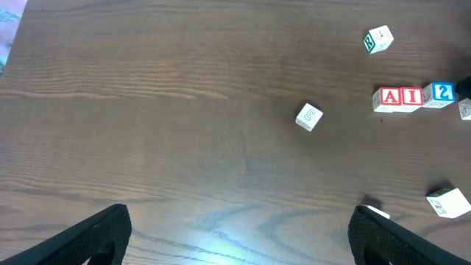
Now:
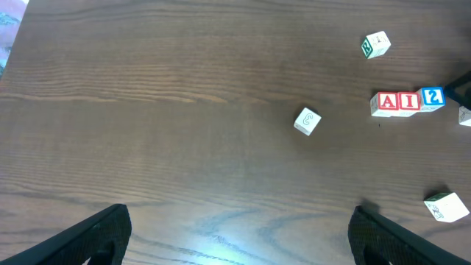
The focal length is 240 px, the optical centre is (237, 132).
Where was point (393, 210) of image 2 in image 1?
[395, 205]
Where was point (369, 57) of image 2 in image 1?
[372, 51]
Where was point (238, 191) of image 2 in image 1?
[240, 187]
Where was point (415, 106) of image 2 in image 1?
[418, 101]
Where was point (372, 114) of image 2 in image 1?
[375, 109]
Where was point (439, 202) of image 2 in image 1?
[442, 198]
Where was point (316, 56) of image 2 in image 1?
[317, 51]
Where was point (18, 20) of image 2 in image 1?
[18, 16]
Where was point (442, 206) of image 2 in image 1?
[445, 202]
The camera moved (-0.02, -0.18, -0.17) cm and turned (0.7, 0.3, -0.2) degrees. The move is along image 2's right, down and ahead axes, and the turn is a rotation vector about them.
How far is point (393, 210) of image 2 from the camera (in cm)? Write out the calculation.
In image 1: (395, 205)
Lens distortion: small
Corrected for the turn = (395, 205) rotated by (-0.7, -0.3, 0.2) degrees = (394, 209)
Shift in x = 394 - 393 = 1 px, too small to triangulate
Estimated depth: about 35.4 cm
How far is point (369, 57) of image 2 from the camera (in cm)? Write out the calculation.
In image 1: (372, 51)
Lens distortion: small
Corrected for the turn = (372, 51) rotated by (-0.7, -0.3, 0.2) degrees = (370, 55)
Shift in y = 55 - 57 = -2 px, too small to triangulate
Estimated depth: about 41.4 cm
